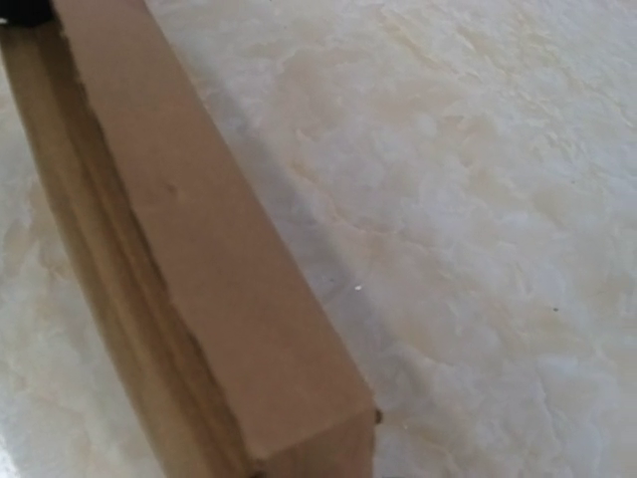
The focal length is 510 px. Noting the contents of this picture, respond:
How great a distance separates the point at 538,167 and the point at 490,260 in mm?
79

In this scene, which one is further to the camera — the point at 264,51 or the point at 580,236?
the point at 264,51

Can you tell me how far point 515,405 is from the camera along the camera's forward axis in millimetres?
220

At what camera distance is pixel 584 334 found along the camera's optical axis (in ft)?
0.795

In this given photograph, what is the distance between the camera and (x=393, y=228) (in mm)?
254

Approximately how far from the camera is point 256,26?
12.21 inches

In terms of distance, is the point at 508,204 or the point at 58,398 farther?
the point at 508,204

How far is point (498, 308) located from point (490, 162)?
91 mm

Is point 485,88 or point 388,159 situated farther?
point 485,88

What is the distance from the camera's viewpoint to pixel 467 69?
1.058ft

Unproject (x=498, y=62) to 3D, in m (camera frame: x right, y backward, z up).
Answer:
(0.129, -0.332, 0.124)

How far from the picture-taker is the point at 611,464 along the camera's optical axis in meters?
0.212

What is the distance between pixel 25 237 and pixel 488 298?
0.741 feet

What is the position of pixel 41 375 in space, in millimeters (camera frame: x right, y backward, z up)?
(-114, -193, -57)

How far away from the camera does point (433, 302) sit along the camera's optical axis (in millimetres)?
238

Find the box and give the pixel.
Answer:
[199,259]

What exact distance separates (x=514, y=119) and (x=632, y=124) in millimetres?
107

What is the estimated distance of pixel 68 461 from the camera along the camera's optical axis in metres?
0.180
